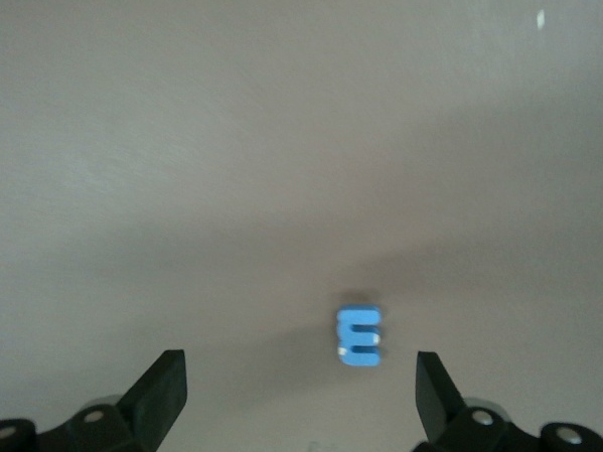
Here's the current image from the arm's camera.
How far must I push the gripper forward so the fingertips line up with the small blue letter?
About 2.6 inches along the axis.
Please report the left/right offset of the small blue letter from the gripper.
Should be 1.2 inches to the right.
